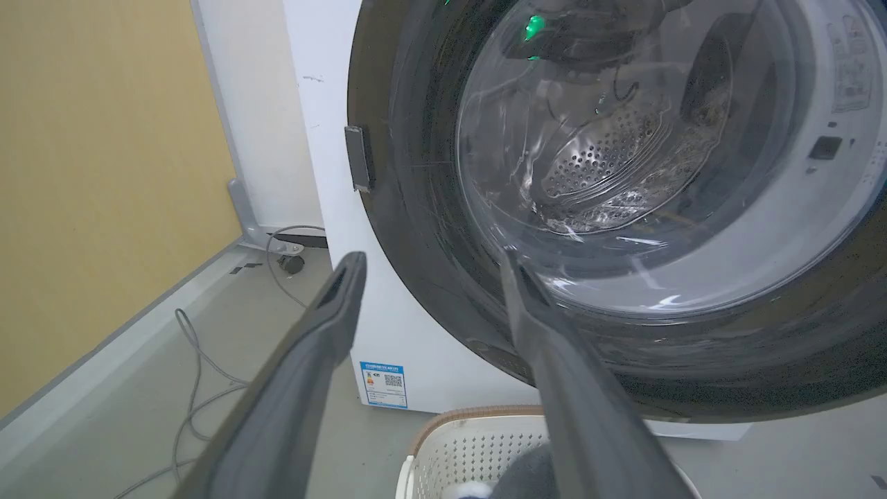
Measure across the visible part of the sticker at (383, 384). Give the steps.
Actual size ≈ 7.1 cm
Edge pixels: (362, 382), (406, 387)
Size in pixels = sqrt((406 - 362)^2 + (387 - 382)^2) = 44 px
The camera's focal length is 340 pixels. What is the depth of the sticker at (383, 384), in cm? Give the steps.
Depth = focal length * actual size / size in pixels = 340 * 7.1 / 44 = 54.9 cm
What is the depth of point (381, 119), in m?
0.299
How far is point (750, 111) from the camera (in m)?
0.296
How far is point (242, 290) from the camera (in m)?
0.924
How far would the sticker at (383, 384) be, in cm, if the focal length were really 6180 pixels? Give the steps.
Depth = focal length * actual size / size in pixels = 6180 * 7.1 / 44 = 997.2 cm
